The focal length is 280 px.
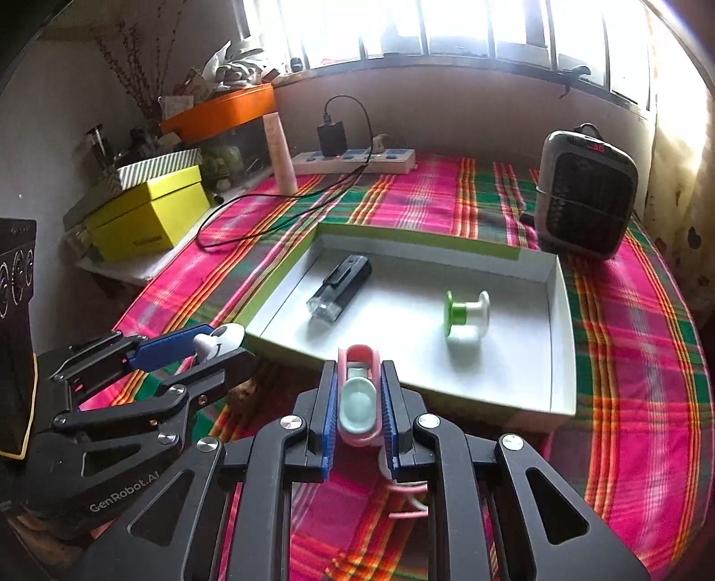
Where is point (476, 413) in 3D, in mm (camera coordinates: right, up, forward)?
(71, -67, 141)

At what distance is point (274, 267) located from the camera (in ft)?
0.97

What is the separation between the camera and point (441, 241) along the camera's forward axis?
0.24 meters

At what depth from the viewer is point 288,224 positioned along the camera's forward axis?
35.8cm

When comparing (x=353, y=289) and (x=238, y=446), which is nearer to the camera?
(x=238, y=446)

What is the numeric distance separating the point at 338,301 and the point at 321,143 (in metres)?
0.39

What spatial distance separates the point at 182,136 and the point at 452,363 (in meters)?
0.68

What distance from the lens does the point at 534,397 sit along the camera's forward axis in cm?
15.1

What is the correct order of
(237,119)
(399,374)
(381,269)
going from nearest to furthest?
(399,374) < (381,269) < (237,119)

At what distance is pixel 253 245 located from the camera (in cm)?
34.0

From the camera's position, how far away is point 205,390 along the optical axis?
0.340 ft

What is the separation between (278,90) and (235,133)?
0.18 m

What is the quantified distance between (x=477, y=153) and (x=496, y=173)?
117 mm

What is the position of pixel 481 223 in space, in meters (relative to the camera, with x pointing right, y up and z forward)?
(0.153, 0.091, 0.297)

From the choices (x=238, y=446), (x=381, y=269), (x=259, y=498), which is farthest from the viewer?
(x=381, y=269)

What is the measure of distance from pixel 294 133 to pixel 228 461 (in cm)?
71.0

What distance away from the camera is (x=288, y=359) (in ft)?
0.61

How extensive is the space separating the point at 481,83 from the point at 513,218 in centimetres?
33.9

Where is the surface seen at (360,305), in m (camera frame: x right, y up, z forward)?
(0.005, -0.005, 0.236)

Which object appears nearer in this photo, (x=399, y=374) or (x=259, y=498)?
(x=259, y=498)

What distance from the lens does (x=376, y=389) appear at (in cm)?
10.4

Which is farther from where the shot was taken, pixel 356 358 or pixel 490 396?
pixel 490 396

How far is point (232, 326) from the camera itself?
14.2 cm
